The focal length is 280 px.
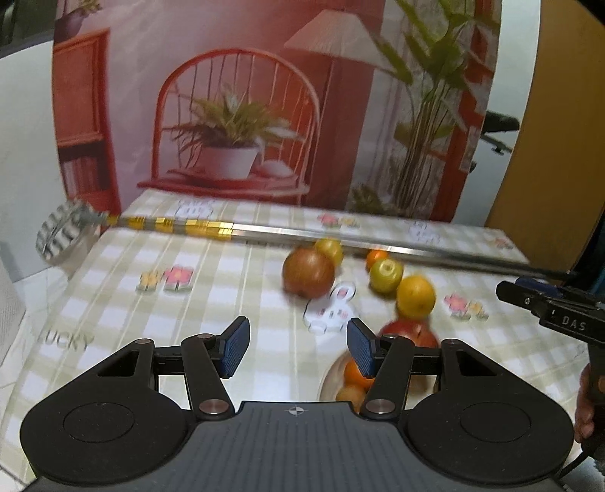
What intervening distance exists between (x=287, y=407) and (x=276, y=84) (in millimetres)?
664

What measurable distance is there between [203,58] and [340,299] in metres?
0.584

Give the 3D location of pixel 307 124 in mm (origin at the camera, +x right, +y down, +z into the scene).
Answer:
(26, -318, 637)

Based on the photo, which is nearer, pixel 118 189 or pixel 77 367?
pixel 77 367

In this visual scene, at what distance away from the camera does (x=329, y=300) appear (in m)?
0.364

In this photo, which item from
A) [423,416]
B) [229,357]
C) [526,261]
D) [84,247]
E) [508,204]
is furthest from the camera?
[508,204]

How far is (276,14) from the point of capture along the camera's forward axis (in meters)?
0.457

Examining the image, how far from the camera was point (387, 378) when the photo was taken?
0.073 m

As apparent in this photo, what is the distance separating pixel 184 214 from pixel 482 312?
54.1 centimetres

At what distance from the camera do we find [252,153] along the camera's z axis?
0.665 meters

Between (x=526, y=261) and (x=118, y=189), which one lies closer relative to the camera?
(x=526, y=261)

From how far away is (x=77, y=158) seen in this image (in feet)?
1.859

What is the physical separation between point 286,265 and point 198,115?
47.6 centimetres

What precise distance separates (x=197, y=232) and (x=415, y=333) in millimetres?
343

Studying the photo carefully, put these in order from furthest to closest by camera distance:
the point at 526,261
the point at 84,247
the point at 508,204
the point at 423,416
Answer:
the point at 508,204, the point at 526,261, the point at 84,247, the point at 423,416

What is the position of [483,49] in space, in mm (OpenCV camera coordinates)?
(529, -582, 500)

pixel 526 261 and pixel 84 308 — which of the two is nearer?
pixel 84 308

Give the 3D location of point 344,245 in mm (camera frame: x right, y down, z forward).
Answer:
(74, -15, 436)

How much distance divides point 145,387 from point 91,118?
767 mm

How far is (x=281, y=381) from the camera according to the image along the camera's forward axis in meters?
0.261

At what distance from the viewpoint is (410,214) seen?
0.812 m

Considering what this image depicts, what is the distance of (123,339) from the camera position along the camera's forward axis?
0.862ft

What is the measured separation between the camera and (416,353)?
9.1 centimetres
